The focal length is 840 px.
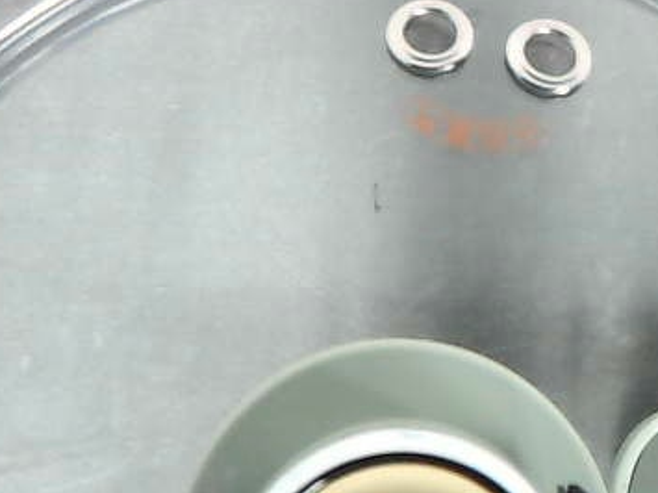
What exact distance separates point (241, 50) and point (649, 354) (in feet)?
0.880

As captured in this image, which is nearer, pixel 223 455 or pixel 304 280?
pixel 223 455

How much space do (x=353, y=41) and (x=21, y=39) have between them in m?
0.292

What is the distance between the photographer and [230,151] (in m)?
0.457

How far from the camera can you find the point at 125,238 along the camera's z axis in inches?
17.69

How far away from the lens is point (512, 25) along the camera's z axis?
18.17 inches

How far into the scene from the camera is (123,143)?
463 mm

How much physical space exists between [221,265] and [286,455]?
1.088ft

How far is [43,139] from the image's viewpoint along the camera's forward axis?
46.7 centimetres

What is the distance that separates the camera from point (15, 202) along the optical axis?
0.460m

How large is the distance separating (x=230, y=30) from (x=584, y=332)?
0.249 meters

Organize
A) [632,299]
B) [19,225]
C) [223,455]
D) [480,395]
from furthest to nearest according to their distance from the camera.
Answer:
[19,225], [632,299], [480,395], [223,455]

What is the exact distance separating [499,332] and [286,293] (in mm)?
111

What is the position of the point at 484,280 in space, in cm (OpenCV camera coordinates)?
(8.0, 1.7, 42.5)

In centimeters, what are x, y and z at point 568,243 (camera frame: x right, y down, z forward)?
(12.3, -0.2, 42.6)

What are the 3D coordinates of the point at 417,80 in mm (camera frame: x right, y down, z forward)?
(48, -89, 458)

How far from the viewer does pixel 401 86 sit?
45.8cm

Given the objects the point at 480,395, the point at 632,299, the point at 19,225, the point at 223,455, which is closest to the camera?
the point at 223,455

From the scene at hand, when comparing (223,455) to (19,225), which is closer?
(223,455)

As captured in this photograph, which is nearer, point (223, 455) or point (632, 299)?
point (223, 455)

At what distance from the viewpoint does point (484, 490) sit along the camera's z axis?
0.089 m

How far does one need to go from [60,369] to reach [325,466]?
37.0 centimetres

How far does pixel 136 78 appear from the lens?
0.472 m
